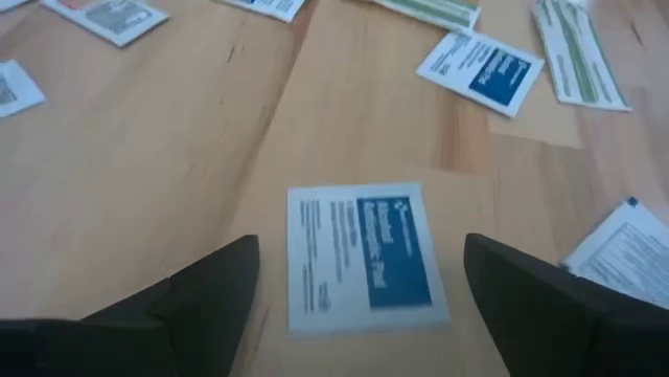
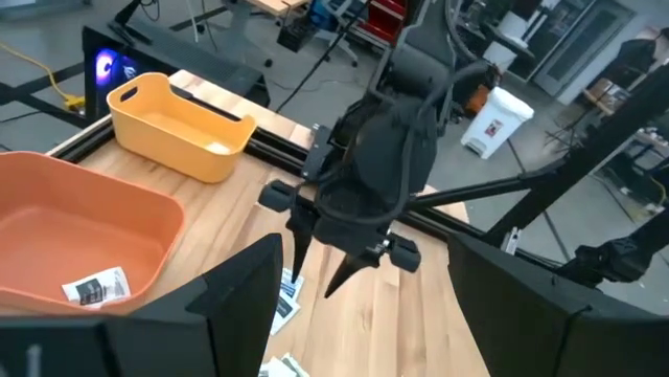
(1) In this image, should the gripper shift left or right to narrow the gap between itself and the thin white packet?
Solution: left
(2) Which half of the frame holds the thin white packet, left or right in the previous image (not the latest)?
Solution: right
